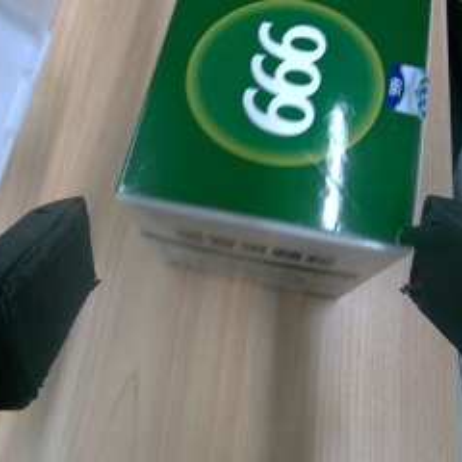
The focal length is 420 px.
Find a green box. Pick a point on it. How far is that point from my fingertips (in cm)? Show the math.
Where the fingertips would meet: at (262, 238), depth ≈ 11.2 cm
Green box: at (268, 178), depth ≈ 10.7 cm
Ahead = object depth - fingertip depth = 10.7 - 11.2 = -0.5 cm
Right of the fingertips ≈ 0.1 cm
Down from the fingertips ≈ -1.6 cm
Total distance = √(ahead² + right² + down²) = √((-0.5)² + 0.1² + (-1.6)²) = 1.7 cm
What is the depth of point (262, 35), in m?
0.119
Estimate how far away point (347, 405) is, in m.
0.159
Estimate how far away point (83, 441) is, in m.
0.159
